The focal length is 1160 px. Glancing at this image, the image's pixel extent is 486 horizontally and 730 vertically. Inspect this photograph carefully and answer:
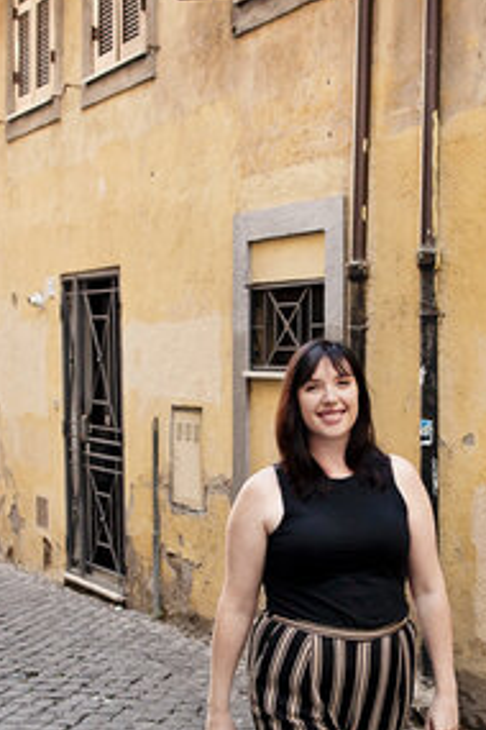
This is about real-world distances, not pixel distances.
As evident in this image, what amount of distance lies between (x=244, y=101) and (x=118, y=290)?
2.40m

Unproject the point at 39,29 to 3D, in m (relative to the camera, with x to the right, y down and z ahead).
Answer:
(-1.86, -3.08, 11.06)

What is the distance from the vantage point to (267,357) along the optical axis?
7.63m

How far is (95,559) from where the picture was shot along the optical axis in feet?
33.8

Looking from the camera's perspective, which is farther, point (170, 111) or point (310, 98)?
point (170, 111)

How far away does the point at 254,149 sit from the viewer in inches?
297

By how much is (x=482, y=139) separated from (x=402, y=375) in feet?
4.24

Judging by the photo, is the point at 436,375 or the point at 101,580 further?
the point at 101,580

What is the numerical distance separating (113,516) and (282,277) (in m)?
3.50

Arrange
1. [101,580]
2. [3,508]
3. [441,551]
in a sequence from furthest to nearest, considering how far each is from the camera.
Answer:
[3,508] > [101,580] > [441,551]

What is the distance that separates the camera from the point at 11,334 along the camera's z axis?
461 inches

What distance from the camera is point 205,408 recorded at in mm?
8162

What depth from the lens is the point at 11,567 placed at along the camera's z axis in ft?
38.1

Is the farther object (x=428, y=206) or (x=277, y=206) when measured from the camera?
(x=277, y=206)

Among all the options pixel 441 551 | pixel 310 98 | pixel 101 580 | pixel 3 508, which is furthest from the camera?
pixel 3 508

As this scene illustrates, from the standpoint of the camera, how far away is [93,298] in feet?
33.5

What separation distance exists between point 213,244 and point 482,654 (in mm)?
3585

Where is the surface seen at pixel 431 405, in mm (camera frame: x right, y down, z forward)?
(963, 210, 5885)

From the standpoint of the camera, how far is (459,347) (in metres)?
5.77

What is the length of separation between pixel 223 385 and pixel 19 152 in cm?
461

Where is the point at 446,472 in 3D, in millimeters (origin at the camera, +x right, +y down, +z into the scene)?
(1040, 549, 5853)

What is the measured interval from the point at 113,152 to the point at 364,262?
3682mm

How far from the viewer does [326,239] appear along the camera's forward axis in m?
6.75
